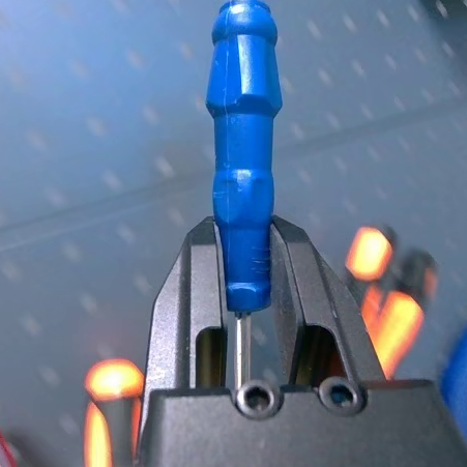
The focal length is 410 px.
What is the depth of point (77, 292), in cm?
17.2
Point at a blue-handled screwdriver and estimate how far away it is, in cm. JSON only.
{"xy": [243, 155], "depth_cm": 11.9}
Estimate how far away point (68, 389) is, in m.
0.17
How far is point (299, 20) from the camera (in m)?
0.21
